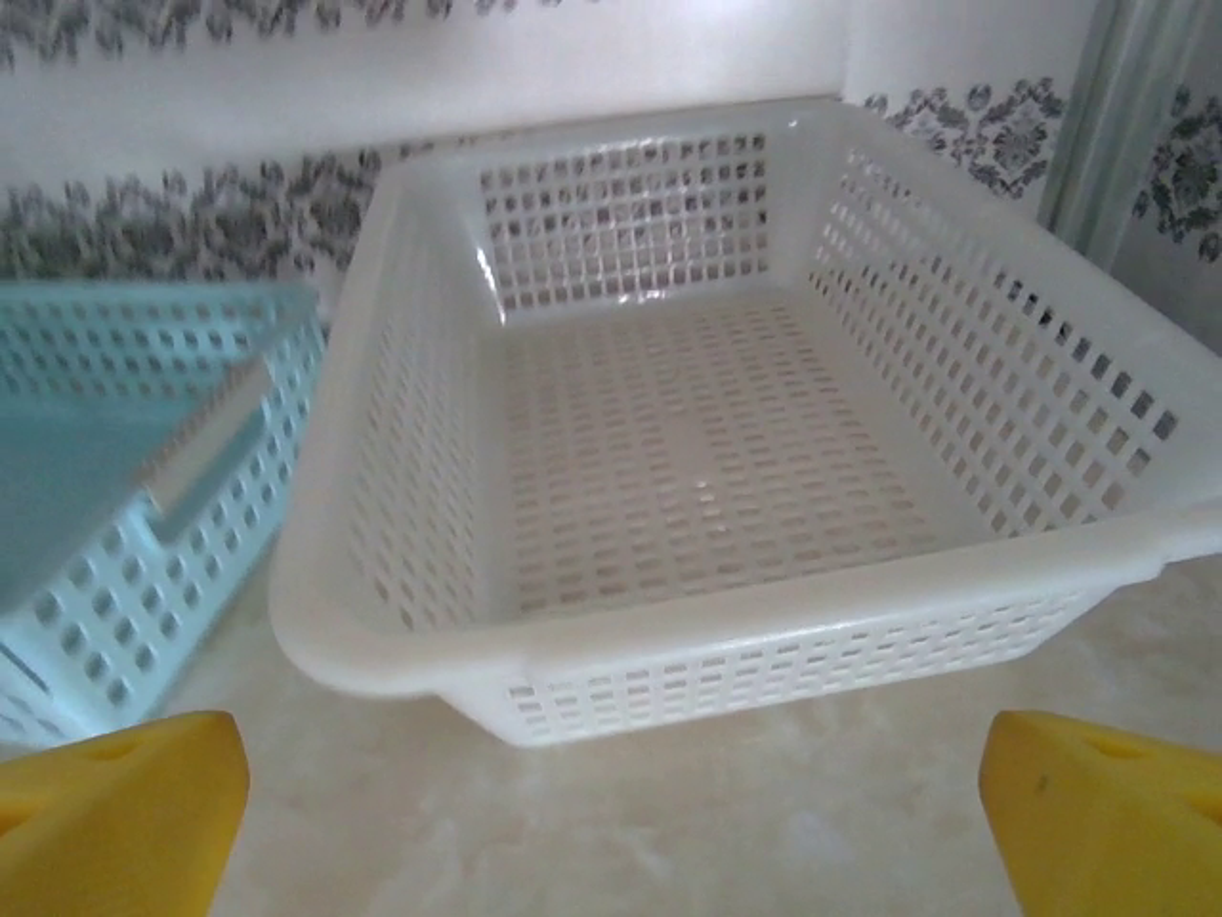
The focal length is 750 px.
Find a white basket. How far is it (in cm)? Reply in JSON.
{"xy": [715, 411], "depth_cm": 37.7}
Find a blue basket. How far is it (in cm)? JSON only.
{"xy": [155, 402], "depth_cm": 41.6}
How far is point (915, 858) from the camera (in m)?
0.219
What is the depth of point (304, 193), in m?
0.453
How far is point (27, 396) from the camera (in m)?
0.431
